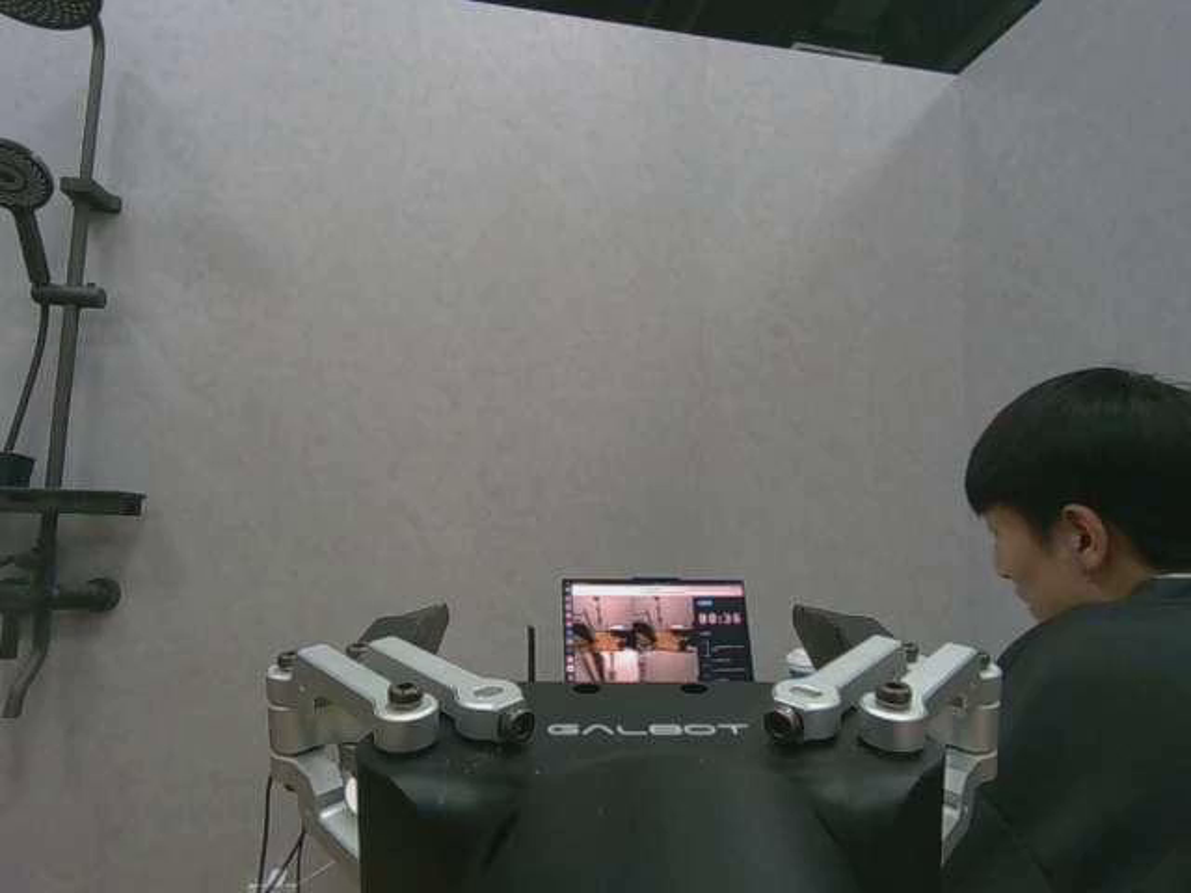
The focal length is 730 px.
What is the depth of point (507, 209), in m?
1.496
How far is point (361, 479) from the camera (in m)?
1.394
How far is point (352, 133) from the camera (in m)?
1.453
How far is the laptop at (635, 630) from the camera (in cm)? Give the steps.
Actual size ≈ 34.4 cm
Edge pixels: (562, 630), (749, 630)
Size in pixels = 749 - 562 = 187 px
Distance = focal length * actual size / size in pixels = 730 * 34.4 / 187 = 134.3 cm
